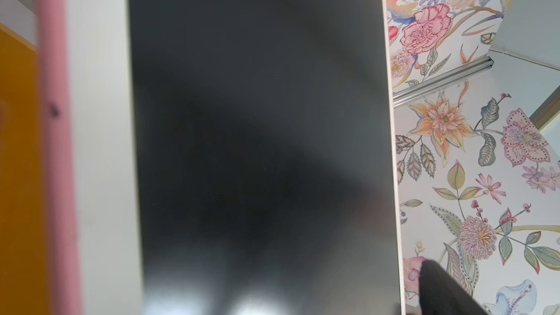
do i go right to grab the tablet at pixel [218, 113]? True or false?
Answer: False
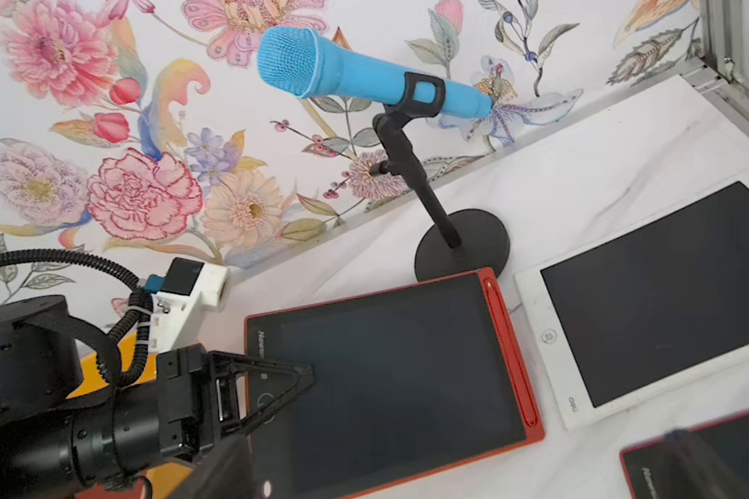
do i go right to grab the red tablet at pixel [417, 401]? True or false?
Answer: False
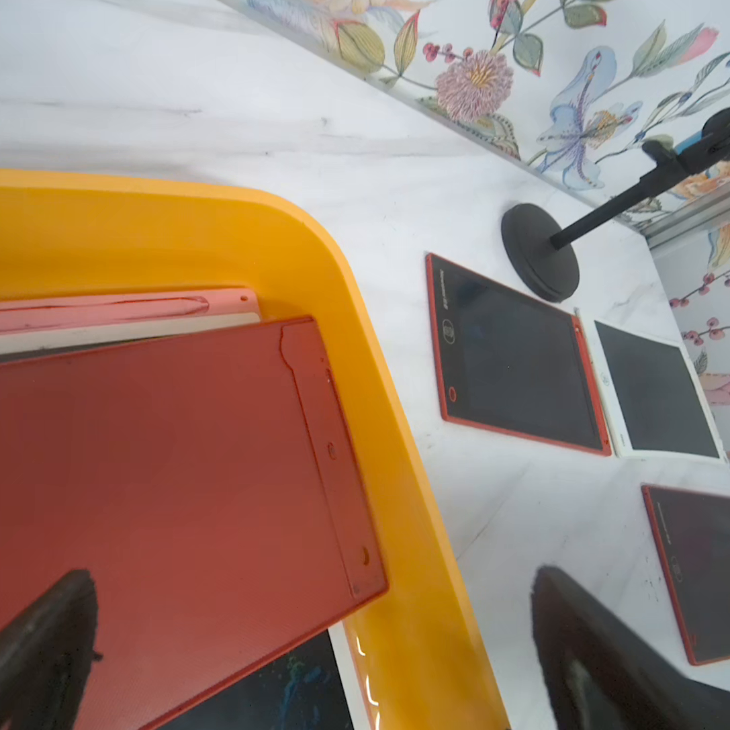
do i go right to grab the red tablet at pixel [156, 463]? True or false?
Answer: False
